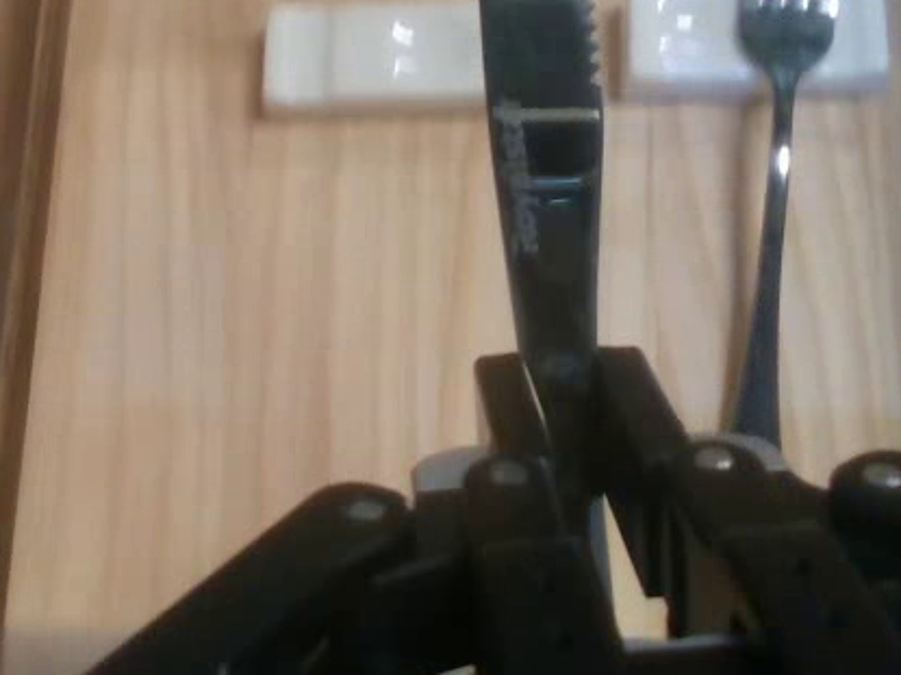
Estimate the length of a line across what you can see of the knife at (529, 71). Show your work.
True size ≈ 1.4 cm
Edges: (484, 76), (596, 66)
Apparent size = √((596 - 484)² + (76 - 66)²) = 112 px
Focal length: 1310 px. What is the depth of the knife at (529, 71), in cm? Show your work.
Depth = focal length × true size / apparent size = 1310 × 1.4 / 112 = 16.4 cm
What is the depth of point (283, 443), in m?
0.389
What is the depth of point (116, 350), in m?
0.403
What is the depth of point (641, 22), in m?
0.393
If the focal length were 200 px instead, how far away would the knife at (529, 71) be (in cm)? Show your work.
Depth = focal length × true size / apparent size = 200 × 1.4 / 112 = 2.5 cm
